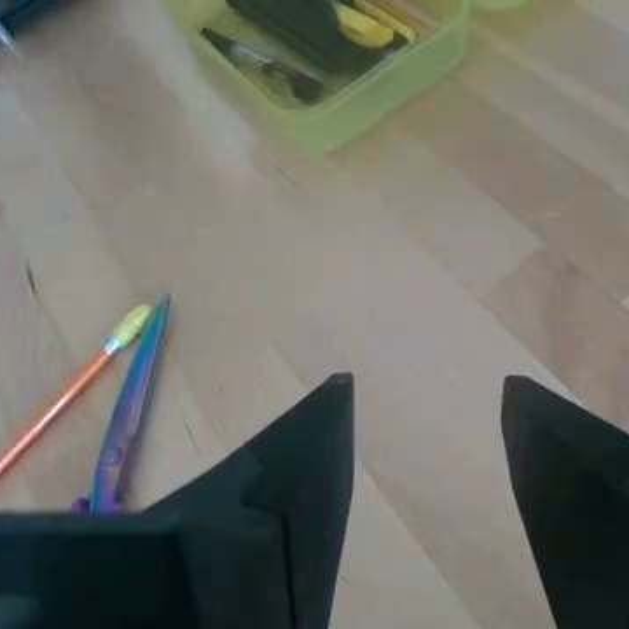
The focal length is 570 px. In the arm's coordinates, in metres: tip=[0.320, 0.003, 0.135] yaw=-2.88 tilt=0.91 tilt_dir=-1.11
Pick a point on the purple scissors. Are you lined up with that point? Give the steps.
Purple scissors: at (117, 455)
Going straight down, the gripper lands at: (492, 530)
Offset right in the picture ≈ -0.173 m
Offset up in the picture ≈ 0.038 m
Picture right, in the arm's axes = (cos(yaw), sin(yaw)) = (cos(-2.88), sin(-2.88)) = (-0.966, -0.259)
Picture up, in the arm's axes = (-sin(yaw), cos(yaw)) = (0.259, -0.966)
Move = offset right × picture right + offset up × picture up = -0.173 × (-0.966, -0.259) + 0.038 × (0.259, -0.966) = (0.177, 0.008) m
New position = tip + move = (0.320, 0.003) + (0.177, 0.008) = (0.497, 0.011) m
Length of the move = √(0.177² + 0.008²) = 0.177 m
Lined up (within 0.02 m)? 0.177 ≥ 0.02, so no
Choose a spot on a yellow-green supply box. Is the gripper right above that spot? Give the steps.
Yellow-green supply box: at (318, 128)
Going straight down, the gripper lands at: (492, 530)
Offset right in the picture ≈ -0.077 m
Offset up in the picture ≈ 0.223 m
Picture right, in the arm's axes = (cos(yaw), sin(yaw)) = (cos(-2.88), sin(-2.88)) = (-0.966, -0.259)
Picture up, in the arm's axes = (-sin(yaw), cos(yaw)) = (0.259, -0.966)
Move = offset right × picture right + offset up × picture up = -0.077 × (-0.966, -0.259) + 0.223 × (0.259, -0.966) = (0.132, -0.195) m
New position = tip + move = (0.320, 0.003) + (0.132, -0.195) = (0.452, -0.192) m
Length of the move = √(0.132² + (-0.195)²) = 0.235 m
Lined up (within 0.02 m)? 0.235 ≥ 0.02, so no
